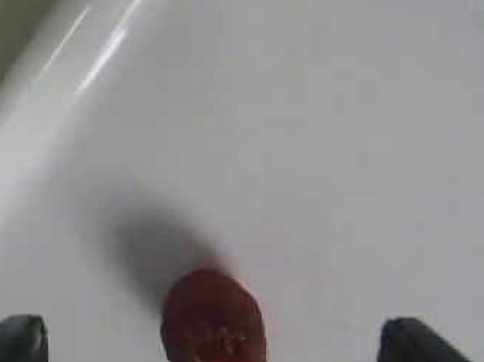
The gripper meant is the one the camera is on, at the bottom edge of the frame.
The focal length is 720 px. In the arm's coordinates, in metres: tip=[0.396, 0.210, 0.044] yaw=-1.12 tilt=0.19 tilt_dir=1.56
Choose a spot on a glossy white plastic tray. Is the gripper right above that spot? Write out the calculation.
Glossy white plastic tray: pixel (376, 79)
Spot straight below the gripper: (249, 235)
Offset right in the image ≈ 0.028 m
Offset up in the image ≈ 0.040 m
Image right, in the arm's axes = (cos(yaw), sin(yaw)) = (cos(-1.12), sin(-1.12)) = (0.436, -0.900)
Image up, in the arm's axes = (-sin(yaw), cos(yaw)) = (0.900, 0.436)
Move = offset right × image right + offset up × image up = 0.028 × (0.436, -0.900) + 0.040 × (0.900, 0.436) = (0.048, -0.008) m
New position = tip + move = (0.396, 0.210) + (0.048, -0.008) = (0.444, 0.202) m
Distance to move = √(0.048² + (-0.008)²) = 0.049 m
Lined up (within 0.02 m)? 0.049 ≥ 0.02, so no
